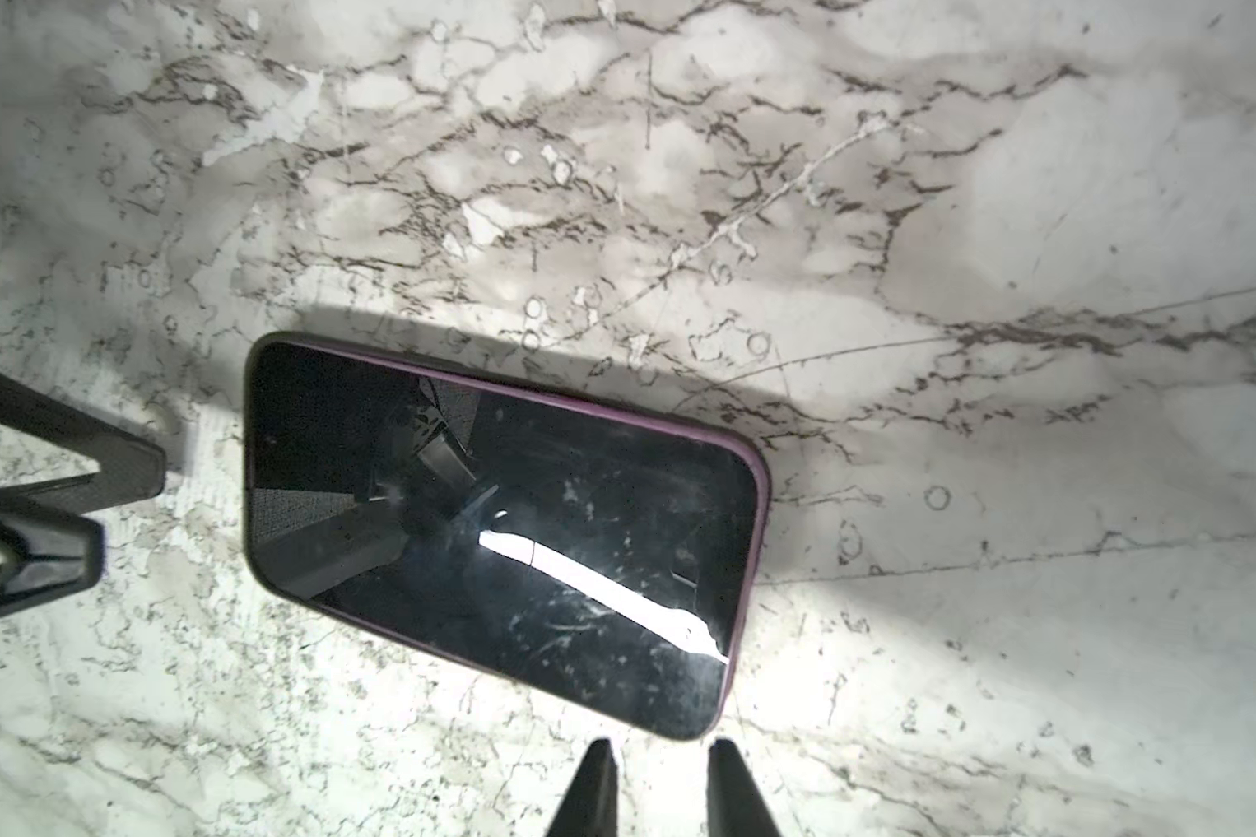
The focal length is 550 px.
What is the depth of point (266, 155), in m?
0.158
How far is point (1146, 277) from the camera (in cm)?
11.3
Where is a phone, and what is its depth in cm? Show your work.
Location: (524, 527)
Opposite edges: (455, 660), (522, 381)
Apparent size = √((522 - 455)² + (660 - 381)²) = 287 px
Actual size ≈ 7.5 cm
Distance from the camera = focal length × actual size / apparent size = 550 × 7.5 / 287 = 14.4 cm
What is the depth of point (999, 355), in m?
0.121
